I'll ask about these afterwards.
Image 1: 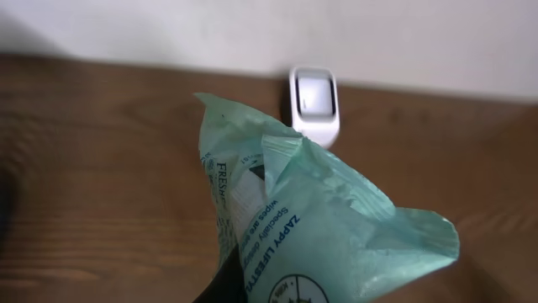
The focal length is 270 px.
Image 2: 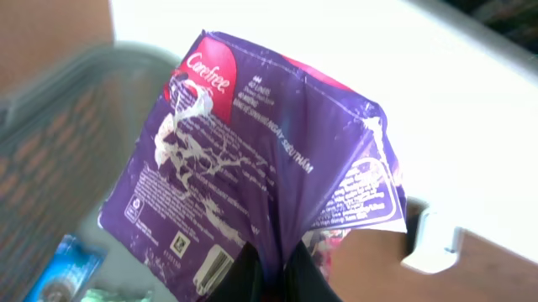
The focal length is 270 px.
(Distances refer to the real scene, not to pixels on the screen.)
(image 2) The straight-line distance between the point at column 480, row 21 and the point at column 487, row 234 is 0.572m.
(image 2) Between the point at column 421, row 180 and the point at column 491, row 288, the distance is 0.312m.
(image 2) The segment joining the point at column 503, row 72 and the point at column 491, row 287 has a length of 0.536m.
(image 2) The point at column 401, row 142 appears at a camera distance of 0.571m.
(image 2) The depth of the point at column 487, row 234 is 0.714m.
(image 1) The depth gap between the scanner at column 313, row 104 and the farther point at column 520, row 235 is 0.086m.
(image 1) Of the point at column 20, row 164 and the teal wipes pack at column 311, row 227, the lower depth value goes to the teal wipes pack at column 311, row 227.
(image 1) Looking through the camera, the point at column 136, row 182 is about 0.393m away.
